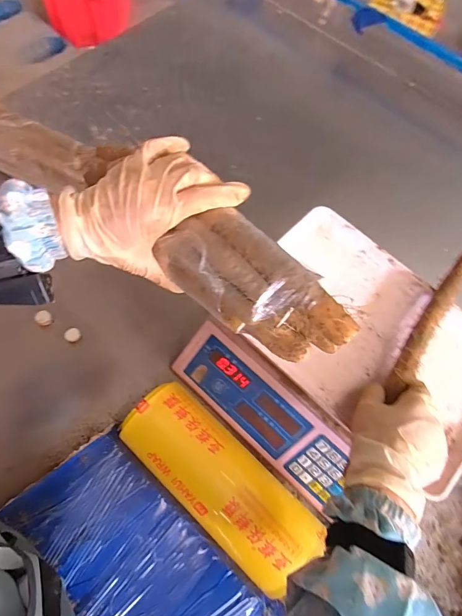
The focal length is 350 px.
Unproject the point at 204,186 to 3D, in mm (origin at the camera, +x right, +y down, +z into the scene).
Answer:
(-25, -101, 320)

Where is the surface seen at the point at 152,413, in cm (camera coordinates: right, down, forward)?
(-9.6, 13.0, 39.9)

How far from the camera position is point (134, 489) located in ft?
1.301

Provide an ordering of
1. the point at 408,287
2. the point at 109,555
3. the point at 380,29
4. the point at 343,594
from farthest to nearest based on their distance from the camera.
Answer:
the point at 380,29, the point at 408,287, the point at 109,555, the point at 343,594

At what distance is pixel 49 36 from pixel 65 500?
236.8 centimetres

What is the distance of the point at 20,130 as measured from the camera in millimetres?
597

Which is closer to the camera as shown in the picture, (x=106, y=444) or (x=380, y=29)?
(x=106, y=444)

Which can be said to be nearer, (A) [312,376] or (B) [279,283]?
(B) [279,283]

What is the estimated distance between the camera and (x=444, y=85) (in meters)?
0.967

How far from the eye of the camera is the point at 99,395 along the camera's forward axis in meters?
0.498

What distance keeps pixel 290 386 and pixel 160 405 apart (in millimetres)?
168

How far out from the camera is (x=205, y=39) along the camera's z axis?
92.6 centimetres

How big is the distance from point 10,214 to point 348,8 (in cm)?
104.4

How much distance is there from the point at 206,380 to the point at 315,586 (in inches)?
11.24

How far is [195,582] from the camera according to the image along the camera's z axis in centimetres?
36.5

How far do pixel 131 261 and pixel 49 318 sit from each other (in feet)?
0.915

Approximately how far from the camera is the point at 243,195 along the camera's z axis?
0.334 metres

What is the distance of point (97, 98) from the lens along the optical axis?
79.5 centimetres

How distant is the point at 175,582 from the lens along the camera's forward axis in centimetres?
36.2

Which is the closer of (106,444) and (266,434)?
(106,444)

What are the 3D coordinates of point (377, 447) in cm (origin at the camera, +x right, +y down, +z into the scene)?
(13.3, 13.2, 32.4)

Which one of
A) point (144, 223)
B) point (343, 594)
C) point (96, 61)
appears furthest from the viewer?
point (96, 61)
